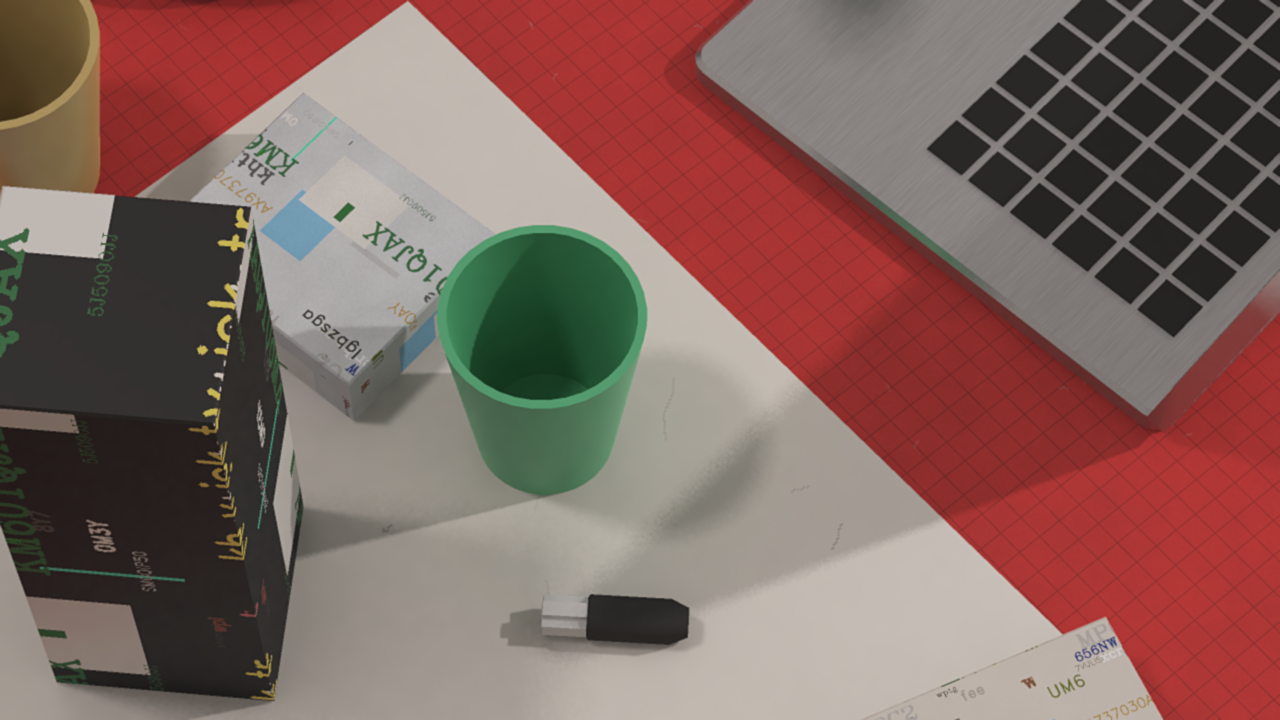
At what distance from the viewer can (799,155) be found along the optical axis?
120.6 centimetres

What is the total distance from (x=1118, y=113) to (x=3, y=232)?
42.9 cm

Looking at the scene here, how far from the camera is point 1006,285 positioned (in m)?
1.174

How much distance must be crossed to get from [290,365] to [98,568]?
153mm

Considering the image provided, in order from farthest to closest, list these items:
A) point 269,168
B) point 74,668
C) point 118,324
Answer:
point 269,168 > point 74,668 > point 118,324

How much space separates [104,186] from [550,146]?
159 millimetres

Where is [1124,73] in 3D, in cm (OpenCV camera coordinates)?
(17.3, -10.2, 121.4)

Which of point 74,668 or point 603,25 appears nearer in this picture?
point 74,668

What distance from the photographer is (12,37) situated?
3.864ft

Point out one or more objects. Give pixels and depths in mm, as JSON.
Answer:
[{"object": "plug", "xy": [615, 618], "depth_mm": 1111}, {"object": "box", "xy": [344, 251], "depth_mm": 1159}]

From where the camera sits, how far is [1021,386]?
3.834 feet

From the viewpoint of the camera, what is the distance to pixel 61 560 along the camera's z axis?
1025 mm

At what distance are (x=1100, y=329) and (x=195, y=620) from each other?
32.9 cm

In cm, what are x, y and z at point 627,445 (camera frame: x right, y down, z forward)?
(-0.4, 2.9, 115.6)

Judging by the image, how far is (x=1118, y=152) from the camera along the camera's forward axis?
3.933ft

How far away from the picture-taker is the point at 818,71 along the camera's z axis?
1215mm

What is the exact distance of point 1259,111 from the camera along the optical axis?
3.965 ft

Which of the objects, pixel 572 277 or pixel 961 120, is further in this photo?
pixel 961 120
